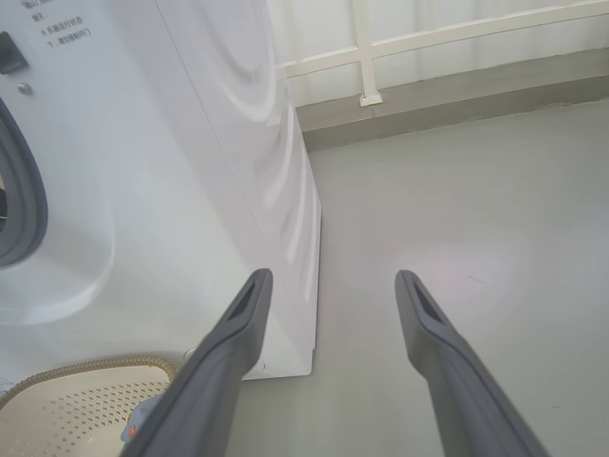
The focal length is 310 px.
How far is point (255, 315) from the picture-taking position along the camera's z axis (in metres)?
0.088

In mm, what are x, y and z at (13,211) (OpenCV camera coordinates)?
(-268, -15, 298)

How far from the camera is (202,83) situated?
0.265 m

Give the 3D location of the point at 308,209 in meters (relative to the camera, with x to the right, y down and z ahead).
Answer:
(0.008, -0.037, 0.631)

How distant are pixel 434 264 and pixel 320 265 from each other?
8.81 inches

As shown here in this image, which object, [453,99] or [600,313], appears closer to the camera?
[600,313]

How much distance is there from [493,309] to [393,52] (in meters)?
0.861

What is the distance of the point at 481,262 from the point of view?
0.543 metres

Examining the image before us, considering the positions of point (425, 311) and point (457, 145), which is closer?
point (425, 311)

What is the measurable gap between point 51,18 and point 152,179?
0.342ft

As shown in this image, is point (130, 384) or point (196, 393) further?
point (130, 384)

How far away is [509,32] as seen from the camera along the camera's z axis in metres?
1.018

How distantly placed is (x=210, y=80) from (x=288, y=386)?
1.353 ft

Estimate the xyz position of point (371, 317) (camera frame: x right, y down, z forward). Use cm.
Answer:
(11.4, 15.2, 51.6)

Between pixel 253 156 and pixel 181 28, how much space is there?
0.138 meters

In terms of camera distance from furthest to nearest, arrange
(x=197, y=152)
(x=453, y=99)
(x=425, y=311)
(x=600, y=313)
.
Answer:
1. (x=453, y=99)
2. (x=600, y=313)
3. (x=197, y=152)
4. (x=425, y=311)

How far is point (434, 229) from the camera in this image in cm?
63.9

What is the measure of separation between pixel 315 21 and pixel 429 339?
1156mm

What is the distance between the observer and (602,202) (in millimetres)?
570

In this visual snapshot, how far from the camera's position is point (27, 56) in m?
0.214

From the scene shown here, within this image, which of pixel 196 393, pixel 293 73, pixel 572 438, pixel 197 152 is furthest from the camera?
pixel 293 73

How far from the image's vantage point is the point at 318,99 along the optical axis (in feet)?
3.850

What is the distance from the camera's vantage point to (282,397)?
449 mm
